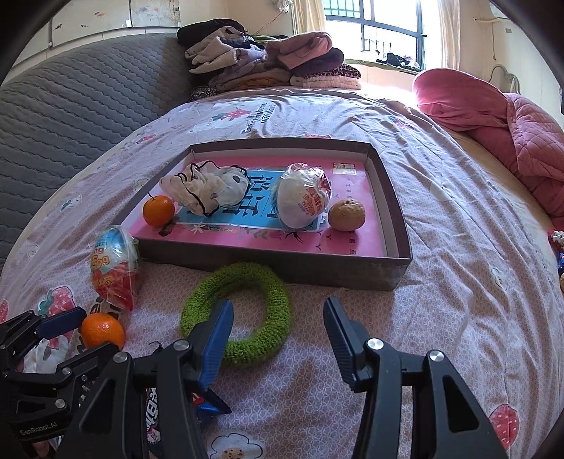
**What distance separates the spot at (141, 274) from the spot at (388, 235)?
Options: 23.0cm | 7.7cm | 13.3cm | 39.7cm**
23.0cm

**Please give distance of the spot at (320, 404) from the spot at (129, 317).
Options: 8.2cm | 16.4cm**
16.4cm

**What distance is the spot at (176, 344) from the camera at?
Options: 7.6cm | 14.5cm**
7.6cm

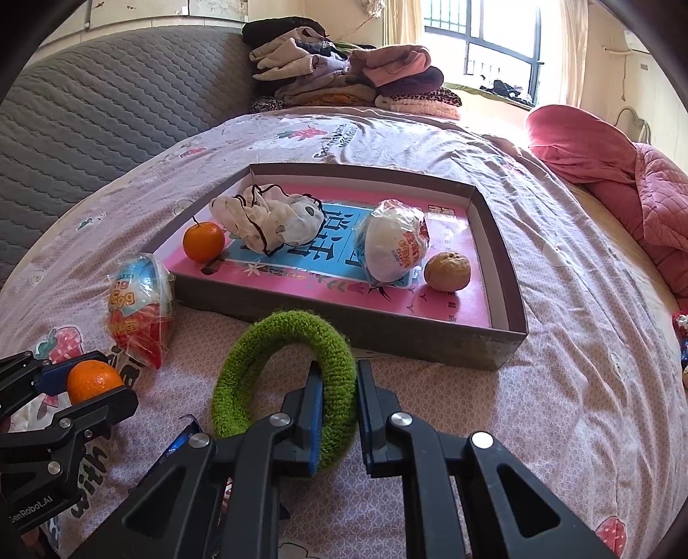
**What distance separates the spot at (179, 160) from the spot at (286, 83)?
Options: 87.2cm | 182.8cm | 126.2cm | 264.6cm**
87.2cm

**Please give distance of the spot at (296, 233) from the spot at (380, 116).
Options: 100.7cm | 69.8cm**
69.8cm

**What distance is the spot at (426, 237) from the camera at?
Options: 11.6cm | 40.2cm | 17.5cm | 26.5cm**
17.5cm

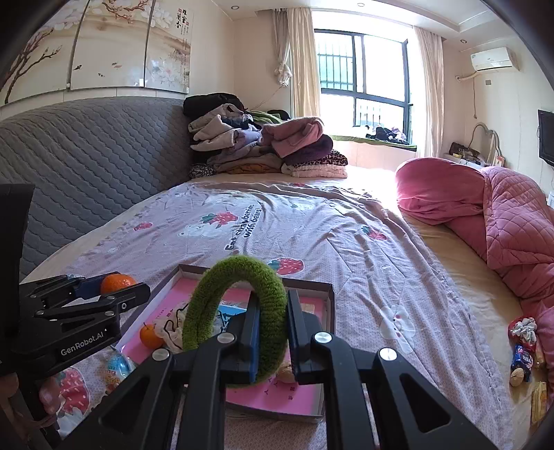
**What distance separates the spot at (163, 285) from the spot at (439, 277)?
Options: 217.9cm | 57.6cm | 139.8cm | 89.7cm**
57.6cm

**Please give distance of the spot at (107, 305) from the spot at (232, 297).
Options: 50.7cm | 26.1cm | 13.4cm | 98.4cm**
26.1cm

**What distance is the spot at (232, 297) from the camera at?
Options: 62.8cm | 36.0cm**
36.0cm

